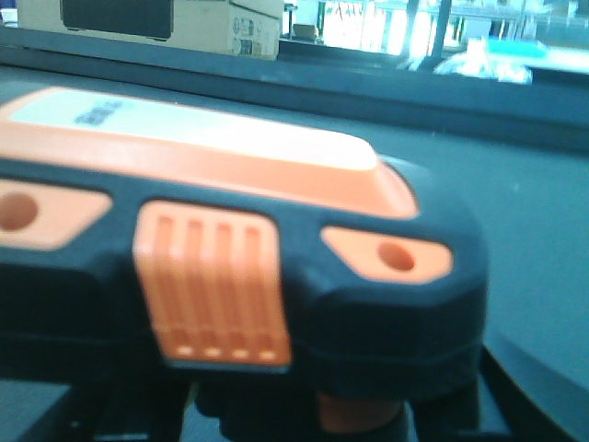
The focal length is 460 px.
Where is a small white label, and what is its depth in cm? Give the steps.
Location: (72, 110)
Opposite edges: (30, 103), (375, 153)
Span in pixels = √((375 - 30)² + (153 - 103)²) = 349 px
Actual span ≈ 6.7 cm
Depth = focal length · actual span / span in pixels = 460 · 6.7 / 349 = 8.8 cm
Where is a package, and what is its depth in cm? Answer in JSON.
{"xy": [225, 27], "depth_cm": 81.2}
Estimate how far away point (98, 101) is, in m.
0.093
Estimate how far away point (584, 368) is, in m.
0.299
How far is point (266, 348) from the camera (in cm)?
6.6
